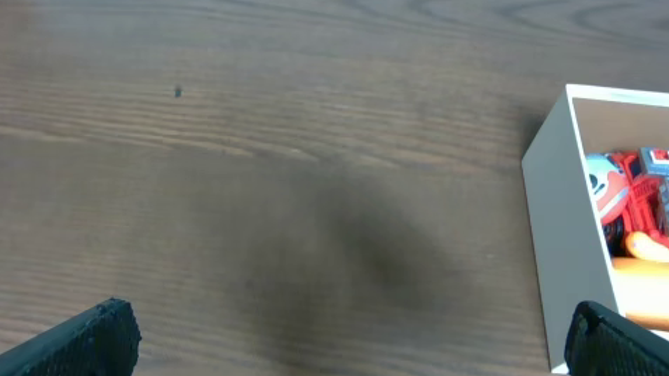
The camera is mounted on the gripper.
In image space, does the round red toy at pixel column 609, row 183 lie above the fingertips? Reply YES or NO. YES
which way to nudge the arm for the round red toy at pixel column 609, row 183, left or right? right
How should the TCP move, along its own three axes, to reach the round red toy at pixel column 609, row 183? right by 0.192 meters, down by 0.085 meters, forward by 0.221 meters
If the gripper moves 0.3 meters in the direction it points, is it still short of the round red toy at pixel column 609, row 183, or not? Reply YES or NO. NO
